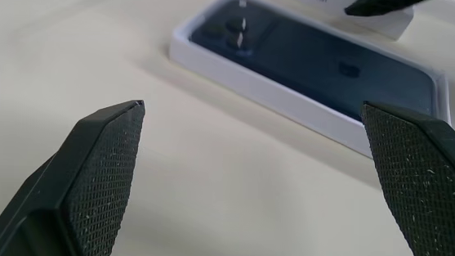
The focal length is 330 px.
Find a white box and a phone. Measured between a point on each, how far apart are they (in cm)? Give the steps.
White box: at (294, 105), depth ≈ 18.7 cm
Phone: at (336, 72), depth ≈ 20.5 cm
Gap in the image plane ≈ 3.6 cm
Depth gap = 20.5 - 18.7 = 1.8 cm
Total distance = sqrt(gap in the image plane^2 + depth gap^2) = sqrt(3.6^2 + 1.8^2) = 4.0 cm
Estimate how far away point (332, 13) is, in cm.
30.4
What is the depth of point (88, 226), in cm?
6.3
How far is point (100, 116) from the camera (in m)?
0.079
